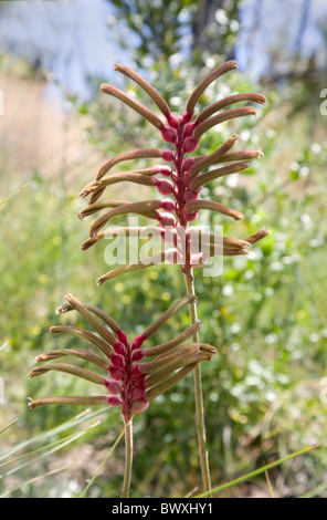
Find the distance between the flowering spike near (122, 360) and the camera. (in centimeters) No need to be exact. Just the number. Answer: 40
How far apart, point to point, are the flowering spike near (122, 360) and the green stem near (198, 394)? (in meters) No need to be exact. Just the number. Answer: 0.04
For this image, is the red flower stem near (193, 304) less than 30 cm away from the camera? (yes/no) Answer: No
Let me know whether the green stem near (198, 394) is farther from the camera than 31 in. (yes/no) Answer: No
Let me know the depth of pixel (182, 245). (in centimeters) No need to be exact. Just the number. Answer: 41
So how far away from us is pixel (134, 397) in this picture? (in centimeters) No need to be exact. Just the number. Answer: 39
